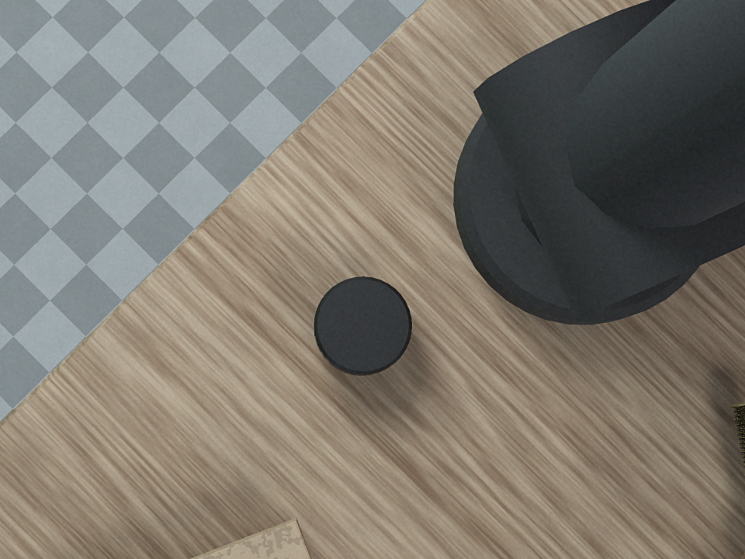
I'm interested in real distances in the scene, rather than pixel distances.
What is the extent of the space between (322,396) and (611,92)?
238 mm

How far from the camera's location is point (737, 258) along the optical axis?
0.742 metres

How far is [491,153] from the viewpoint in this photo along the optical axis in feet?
2.317

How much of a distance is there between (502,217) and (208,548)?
186mm

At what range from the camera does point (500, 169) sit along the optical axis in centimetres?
70.6

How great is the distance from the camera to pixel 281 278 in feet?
2.410

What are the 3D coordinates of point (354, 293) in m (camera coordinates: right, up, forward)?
(-0.008, -0.006, 0.710)

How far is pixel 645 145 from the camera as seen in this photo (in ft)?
1.709

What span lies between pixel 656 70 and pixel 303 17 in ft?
2.932

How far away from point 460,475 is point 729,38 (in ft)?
1.074

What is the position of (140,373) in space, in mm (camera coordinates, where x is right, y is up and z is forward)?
(-98, -40, 729)

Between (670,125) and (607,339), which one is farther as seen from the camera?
(607,339)

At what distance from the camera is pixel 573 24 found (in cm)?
74.7

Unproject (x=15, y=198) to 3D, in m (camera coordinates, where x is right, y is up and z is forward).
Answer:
(-0.280, 0.064, 1.349)

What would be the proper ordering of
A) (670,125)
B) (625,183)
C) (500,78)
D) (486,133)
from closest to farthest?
1. (670,125)
2. (625,183)
3. (500,78)
4. (486,133)

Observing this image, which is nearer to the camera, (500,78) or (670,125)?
(670,125)

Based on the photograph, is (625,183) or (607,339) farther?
(607,339)

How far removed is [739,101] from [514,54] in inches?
11.77

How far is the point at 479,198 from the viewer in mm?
705

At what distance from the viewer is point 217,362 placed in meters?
0.731

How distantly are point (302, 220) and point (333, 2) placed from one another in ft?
2.172

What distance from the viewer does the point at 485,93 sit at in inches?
24.22

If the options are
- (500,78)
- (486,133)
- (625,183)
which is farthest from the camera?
(486,133)
